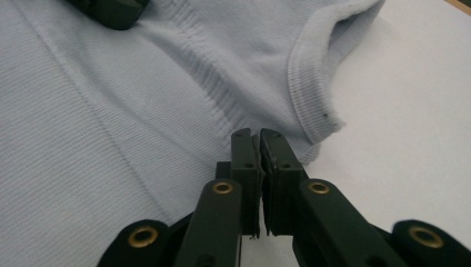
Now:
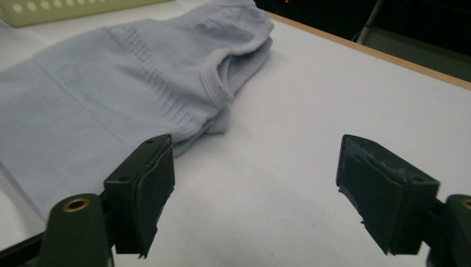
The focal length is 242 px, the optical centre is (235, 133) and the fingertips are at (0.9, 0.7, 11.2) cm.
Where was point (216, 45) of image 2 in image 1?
[312, 1]
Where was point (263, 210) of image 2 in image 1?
out of view
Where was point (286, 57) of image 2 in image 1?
[391, 26]
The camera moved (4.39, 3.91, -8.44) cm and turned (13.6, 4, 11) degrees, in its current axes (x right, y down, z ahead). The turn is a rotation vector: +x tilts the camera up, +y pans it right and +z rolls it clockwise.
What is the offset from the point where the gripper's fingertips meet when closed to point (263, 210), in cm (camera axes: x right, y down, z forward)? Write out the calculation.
Match in image 1: out of view, so can't triangulate
Depth ≈ 16.3 cm
Right of the camera = (x − centre x) × depth / focal length = (263 − 235) × 16.3 / 242 = 1.9 cm
Down from the camera = (y − centre y) × depth / focal length = (210 − 133) × 16.3 / 242 = 5.2 cm
Offset = (right, down, depth) − fingertips = (1.9, 5.2, 16.3) − (0.9, 0.7, 11.2) = (1.0, 4.5, 5.1) cm
Between the fingers? no
